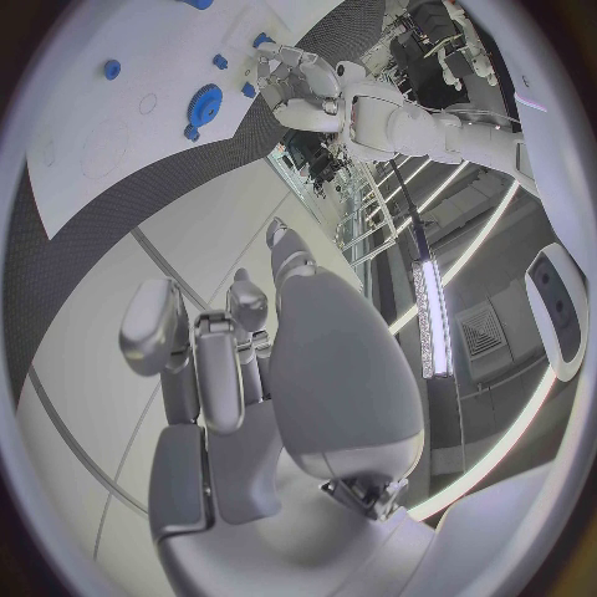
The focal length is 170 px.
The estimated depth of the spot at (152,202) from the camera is 0.250 metres.
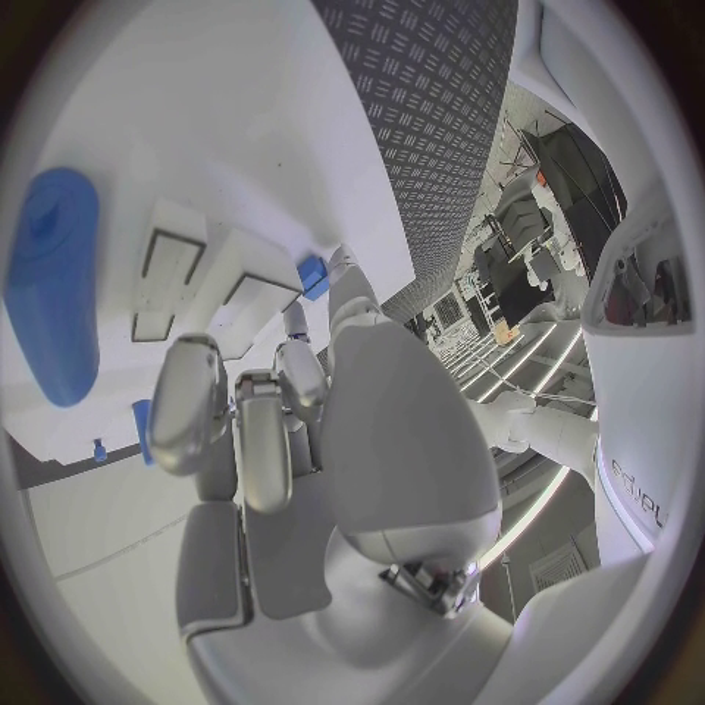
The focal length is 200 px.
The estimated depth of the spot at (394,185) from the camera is 0.102 metres.
